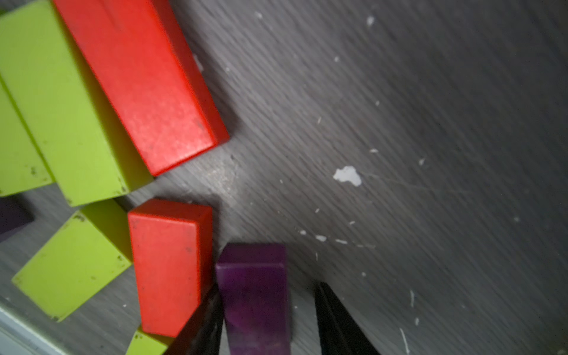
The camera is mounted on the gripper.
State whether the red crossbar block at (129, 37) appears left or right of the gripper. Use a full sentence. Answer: Measured against the claw, the red crossbar block at (129, 37) lies left.
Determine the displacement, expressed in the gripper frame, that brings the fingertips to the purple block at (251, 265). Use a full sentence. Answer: For the jaws to reach the purple block at (251, 265), they need to travel 9 mm left, 26 mm up and 8 mm back.
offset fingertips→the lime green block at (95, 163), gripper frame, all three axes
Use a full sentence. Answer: For the jaws to reach the lime green block at (95, 163), they need to travel 65 mm left, 60 mm up and 3 mm forward.
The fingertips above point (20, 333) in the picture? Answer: Yes.
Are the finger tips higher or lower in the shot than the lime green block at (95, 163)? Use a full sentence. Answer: In the shot, the finger tips appear lower than the lime green block at (95, 163).
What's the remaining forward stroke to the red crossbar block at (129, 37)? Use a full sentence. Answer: The remaining forward travel before the fingers are even with the red crossbar block at (129, 37) is 8 mm.
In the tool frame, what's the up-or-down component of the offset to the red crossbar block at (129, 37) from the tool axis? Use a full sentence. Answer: To bring the jaws onto the red crossbar block at (129, 37) vertically in the wrist view, the gripper should travel 97 mm up.
